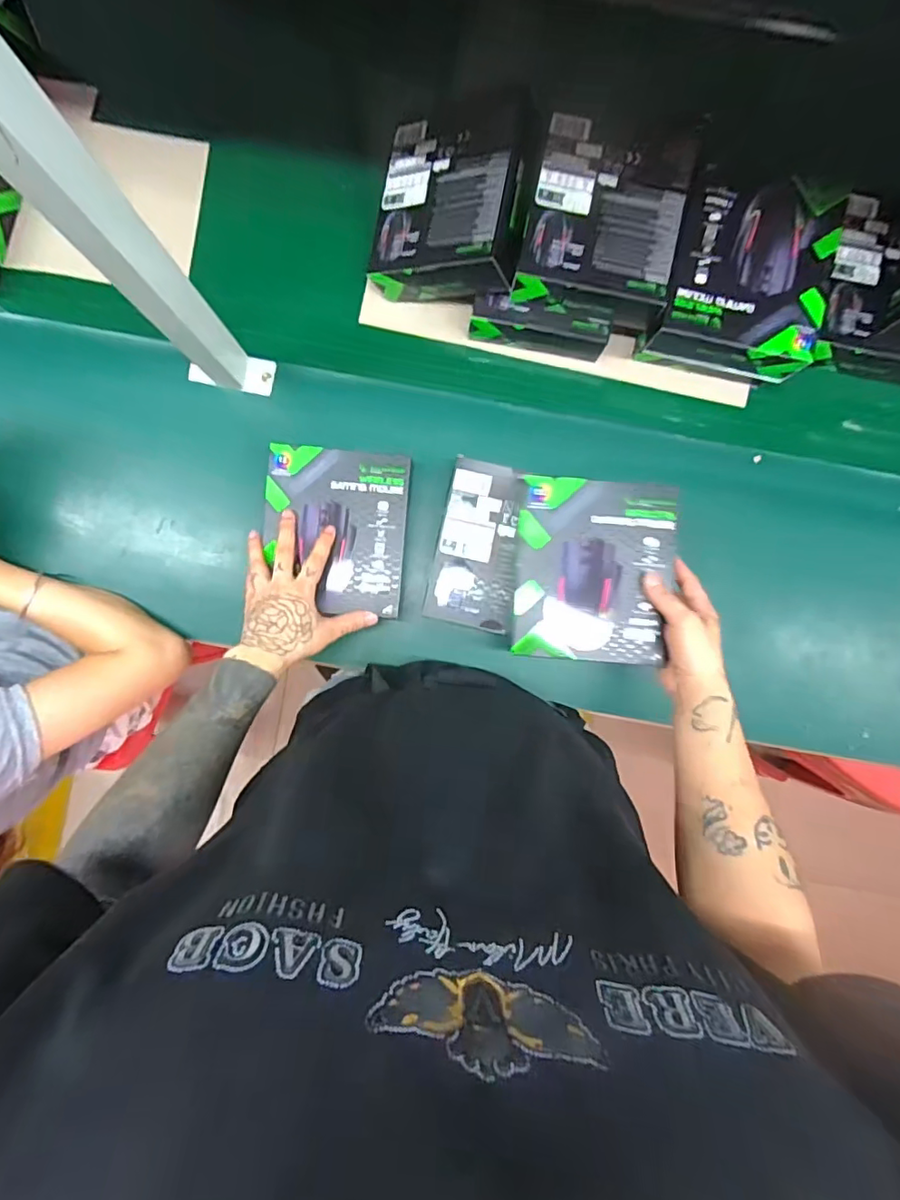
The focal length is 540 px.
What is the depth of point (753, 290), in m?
0.541
